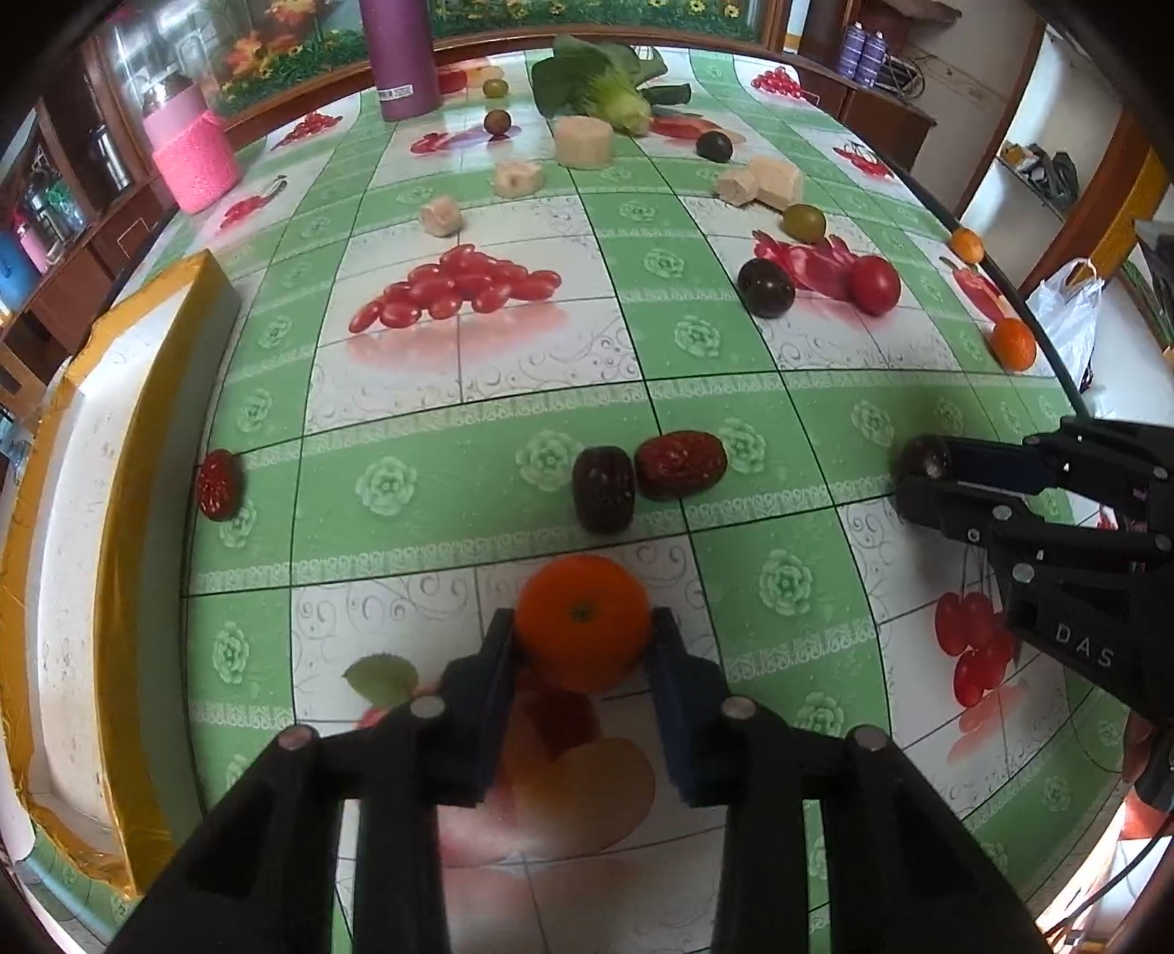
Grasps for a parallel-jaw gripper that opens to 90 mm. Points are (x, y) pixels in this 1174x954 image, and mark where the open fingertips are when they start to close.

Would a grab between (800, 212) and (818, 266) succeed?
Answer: No

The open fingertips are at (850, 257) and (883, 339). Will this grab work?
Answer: Yes

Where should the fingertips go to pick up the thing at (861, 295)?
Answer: [[828, 266], [906, 324]]

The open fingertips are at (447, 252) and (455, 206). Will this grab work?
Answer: Yes

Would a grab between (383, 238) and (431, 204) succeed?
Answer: No

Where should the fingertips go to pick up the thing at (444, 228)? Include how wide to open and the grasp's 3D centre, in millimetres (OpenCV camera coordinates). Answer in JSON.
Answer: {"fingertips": [[422, 245], [464, 211]], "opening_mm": 35, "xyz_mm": [-71, -143, 193]}

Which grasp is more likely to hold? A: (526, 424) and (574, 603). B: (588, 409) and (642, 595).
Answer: B

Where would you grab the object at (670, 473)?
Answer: [[630, 426], [671, 556]]

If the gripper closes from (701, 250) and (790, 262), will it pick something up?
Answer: No

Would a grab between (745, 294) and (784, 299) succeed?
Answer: No

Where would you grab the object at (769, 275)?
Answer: [[713, 274], [811, 321]]

